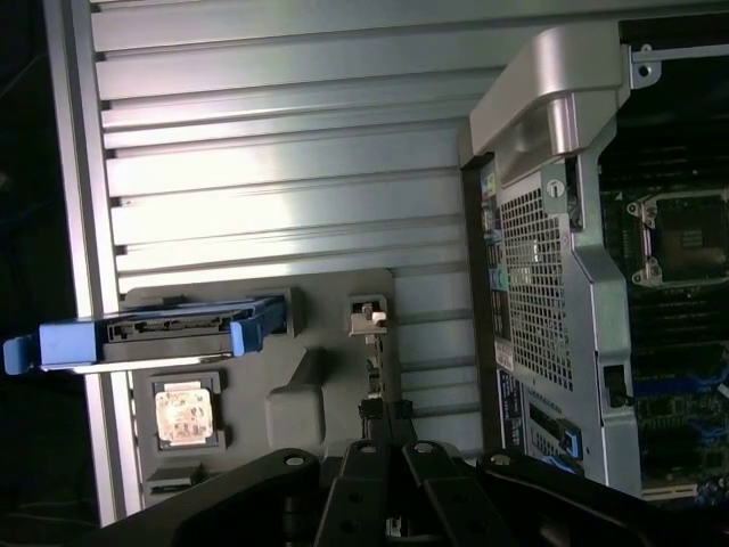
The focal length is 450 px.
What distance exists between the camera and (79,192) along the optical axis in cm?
36.9

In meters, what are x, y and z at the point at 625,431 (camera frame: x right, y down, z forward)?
(0.123, 0.071, 0.207)

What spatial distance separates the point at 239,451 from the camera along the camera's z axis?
366 mm

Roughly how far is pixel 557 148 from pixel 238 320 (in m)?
0.174

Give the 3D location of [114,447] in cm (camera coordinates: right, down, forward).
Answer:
(-20.9, 14.1, 37.3)

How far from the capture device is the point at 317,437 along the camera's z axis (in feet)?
0.749

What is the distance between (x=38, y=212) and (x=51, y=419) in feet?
1.808

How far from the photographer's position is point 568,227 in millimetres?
222

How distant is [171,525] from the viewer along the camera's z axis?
0.248 feet

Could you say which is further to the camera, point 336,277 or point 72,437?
point 72,437

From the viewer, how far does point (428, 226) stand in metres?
0.372

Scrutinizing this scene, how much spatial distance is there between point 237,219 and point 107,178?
11.4cm

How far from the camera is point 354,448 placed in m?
0.108

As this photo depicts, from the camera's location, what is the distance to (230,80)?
367 mm

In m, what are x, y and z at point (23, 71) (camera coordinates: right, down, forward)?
(-0.907, -0.555, 1.183)

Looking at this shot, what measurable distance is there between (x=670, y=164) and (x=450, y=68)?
0.192 meters

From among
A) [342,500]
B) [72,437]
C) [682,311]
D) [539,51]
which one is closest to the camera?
[342,500]

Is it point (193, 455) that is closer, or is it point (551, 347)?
point (551, 347)

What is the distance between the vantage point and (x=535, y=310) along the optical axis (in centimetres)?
27.3

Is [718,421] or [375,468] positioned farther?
[718,421]

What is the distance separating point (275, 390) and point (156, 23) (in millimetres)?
325

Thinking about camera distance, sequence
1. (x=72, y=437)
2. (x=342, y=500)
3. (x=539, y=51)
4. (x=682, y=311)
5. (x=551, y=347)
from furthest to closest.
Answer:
1. (x=72, y=437)
2. (x=682, y=311)
3. (x=551, y=347)
4. (x=539, y=51)
5. (x=342, y=500)

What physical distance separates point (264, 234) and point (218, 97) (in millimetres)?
119
